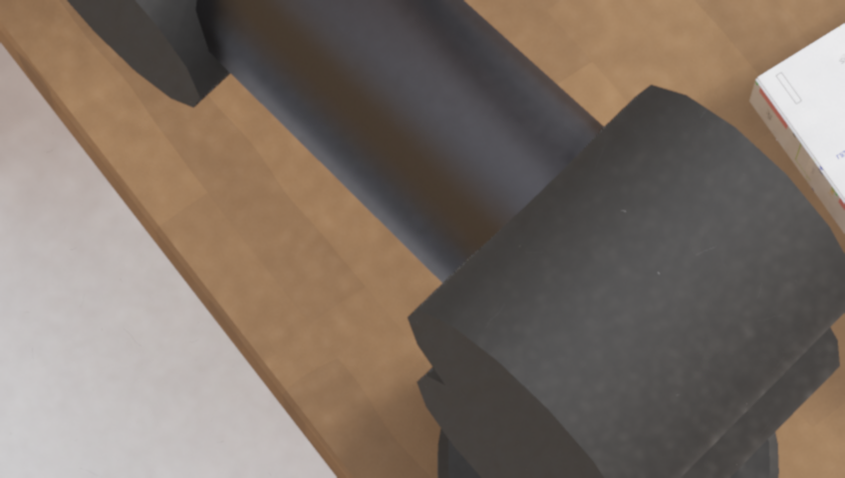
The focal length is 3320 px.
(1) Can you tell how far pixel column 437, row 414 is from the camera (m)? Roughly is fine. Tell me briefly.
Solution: 1.2 m or so.
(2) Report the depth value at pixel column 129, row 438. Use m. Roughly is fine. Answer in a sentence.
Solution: That's 2.0 m.
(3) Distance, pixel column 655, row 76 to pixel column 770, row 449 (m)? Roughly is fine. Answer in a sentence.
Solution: It's about 0.2 m.
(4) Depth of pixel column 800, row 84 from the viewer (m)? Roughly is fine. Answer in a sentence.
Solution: That's 1.4 m.
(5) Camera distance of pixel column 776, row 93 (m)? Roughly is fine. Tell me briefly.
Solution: Looks like 1.4 m.
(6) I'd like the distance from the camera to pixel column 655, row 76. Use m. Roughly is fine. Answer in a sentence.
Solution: It's about 1.4 m away.
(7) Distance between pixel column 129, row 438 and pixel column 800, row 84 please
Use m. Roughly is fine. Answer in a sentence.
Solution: My estimate is 0.8 m.
